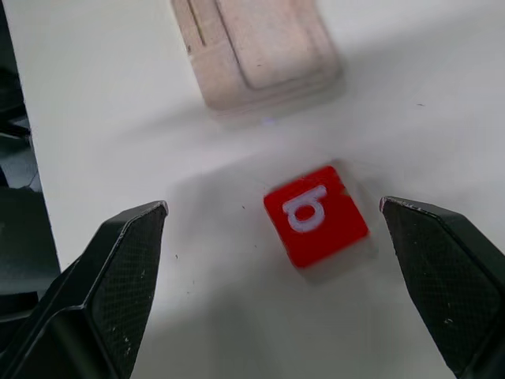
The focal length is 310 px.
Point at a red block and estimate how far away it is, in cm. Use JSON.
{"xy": [318, 220], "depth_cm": 11.9}
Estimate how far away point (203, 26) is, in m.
0.158
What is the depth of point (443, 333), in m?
0.072
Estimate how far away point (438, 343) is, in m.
0.074
